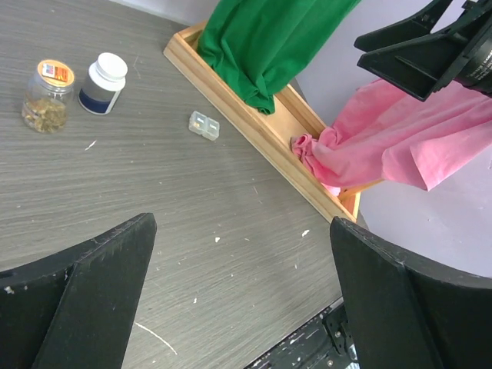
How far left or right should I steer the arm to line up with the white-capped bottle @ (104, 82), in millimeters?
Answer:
I need to move sideways to line up with the white-capped bottle @ (104, 82), and the move is 193 mm left.
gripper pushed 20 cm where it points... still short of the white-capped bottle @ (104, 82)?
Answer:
Yes
